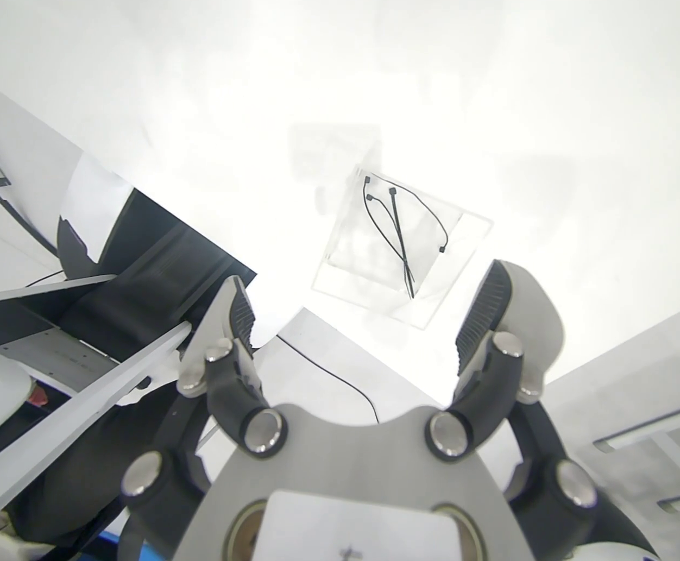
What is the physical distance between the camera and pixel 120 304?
1.937ft

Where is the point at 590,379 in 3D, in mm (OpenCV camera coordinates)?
(1112, 436, 1029)

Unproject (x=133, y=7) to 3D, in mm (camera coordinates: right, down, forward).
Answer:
(-130, -173, 148)

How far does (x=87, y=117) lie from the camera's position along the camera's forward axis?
0.18m

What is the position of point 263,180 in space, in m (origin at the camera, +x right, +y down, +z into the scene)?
(-0.059, -0.080, 0.188)

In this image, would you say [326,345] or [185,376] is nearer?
[185,376]

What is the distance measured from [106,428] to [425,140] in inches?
33.00

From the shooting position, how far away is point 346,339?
1120 mm

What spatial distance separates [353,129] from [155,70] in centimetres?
13.9

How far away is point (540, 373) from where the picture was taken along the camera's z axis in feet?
0.24

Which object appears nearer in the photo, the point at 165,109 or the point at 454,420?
the point at 454,420

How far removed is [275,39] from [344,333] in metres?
0.23

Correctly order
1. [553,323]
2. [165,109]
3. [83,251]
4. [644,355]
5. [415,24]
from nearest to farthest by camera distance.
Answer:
[553,323] < [415,24] < [165,109] < [83,251] < [644,355]

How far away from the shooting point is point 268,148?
17.7 centimetres

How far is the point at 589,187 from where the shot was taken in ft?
0.51

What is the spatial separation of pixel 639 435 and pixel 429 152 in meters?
1.88

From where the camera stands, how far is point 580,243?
17.5 centimetres

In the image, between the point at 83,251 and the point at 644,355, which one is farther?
the point at 644,355

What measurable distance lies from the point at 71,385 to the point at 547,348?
68.6 centimetres

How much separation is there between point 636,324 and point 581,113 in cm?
19.3

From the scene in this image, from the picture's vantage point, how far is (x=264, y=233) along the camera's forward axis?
0.21 meters

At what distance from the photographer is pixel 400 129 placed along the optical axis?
0.518 ft

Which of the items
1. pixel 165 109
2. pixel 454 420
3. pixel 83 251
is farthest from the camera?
pixel 83 251
